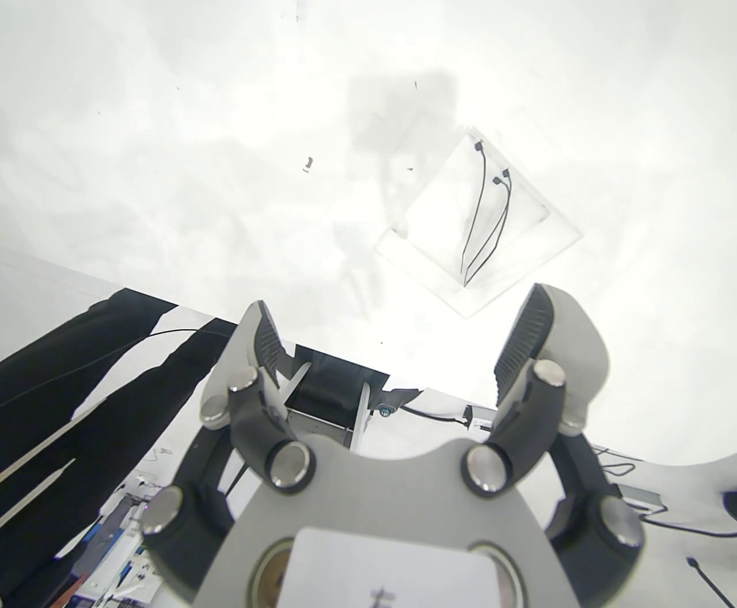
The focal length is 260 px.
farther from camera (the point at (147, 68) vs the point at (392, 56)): the point at (147, 68)
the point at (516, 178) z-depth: 175 mm
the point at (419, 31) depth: 143 mm
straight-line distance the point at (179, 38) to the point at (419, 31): 154 mm
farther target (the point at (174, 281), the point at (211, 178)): the point at (174, 281)
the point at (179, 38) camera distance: 164 mm
